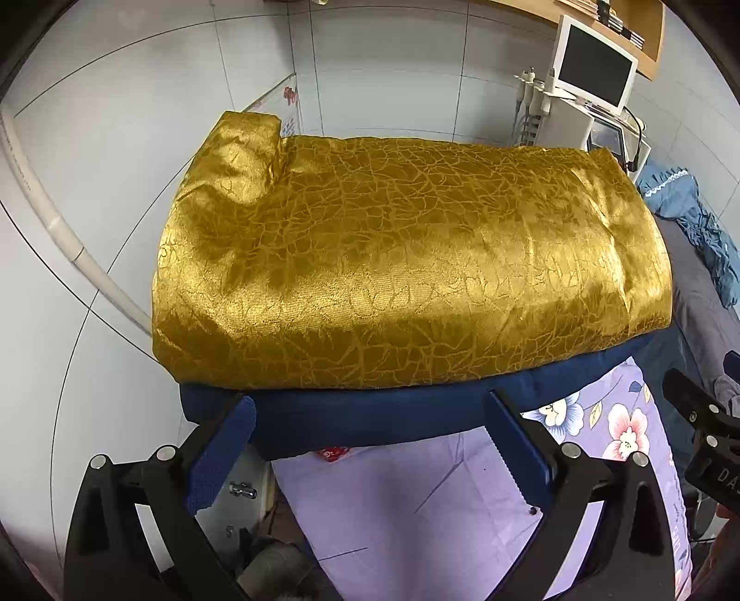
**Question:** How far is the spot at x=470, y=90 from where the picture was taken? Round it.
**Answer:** 35 inches

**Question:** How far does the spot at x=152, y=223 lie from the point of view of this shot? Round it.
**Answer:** 15 inches

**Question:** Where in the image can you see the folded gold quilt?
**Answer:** x=407, y=264

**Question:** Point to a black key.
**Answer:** No black key in view, so I can't say.

